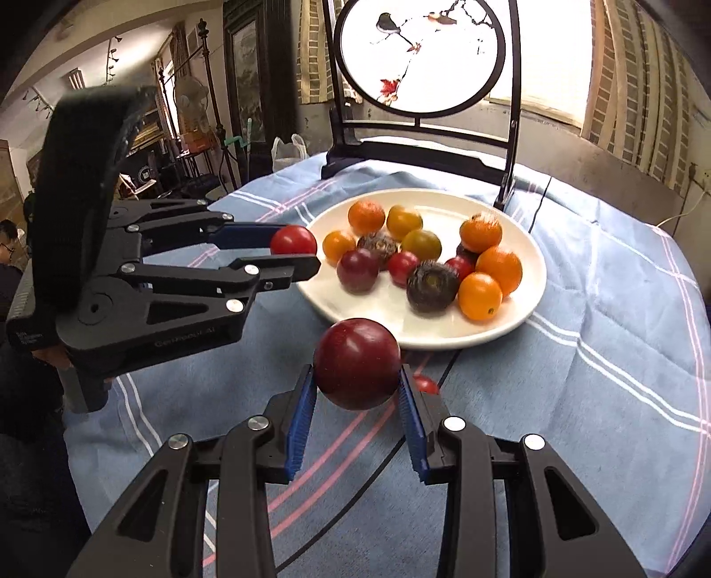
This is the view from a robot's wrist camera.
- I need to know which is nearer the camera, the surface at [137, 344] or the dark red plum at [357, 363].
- The surface at [137, 344].
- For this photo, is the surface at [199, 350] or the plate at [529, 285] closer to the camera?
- The surface at [199, 350].
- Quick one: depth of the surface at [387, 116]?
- 108.9 centimeters.
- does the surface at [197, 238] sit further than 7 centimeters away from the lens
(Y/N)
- Y.
